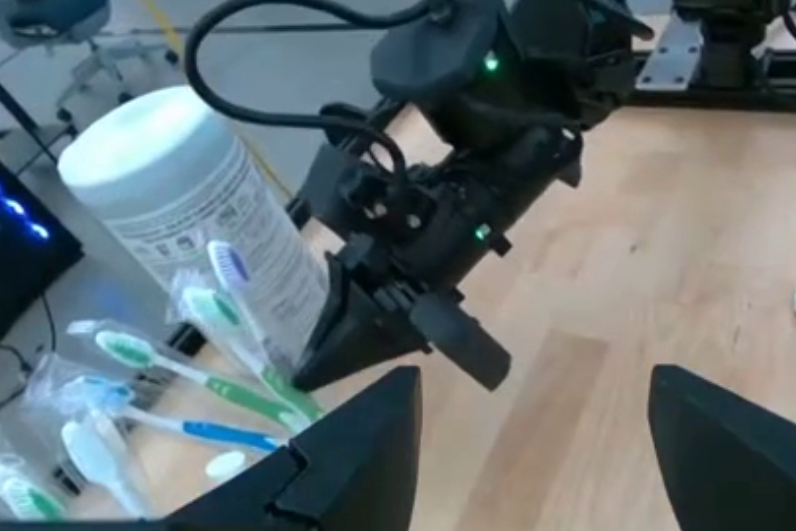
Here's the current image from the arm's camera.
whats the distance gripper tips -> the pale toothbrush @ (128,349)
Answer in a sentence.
The separation between the fingertips and the pale toothbrush @ (128,349) measures 307 mm.

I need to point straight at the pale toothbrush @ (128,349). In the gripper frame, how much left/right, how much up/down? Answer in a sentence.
The in-plane displacement from the gripper axis to the pale toothbrush @ (128,349) amounts to 198 mm to the left and 99 mm down.

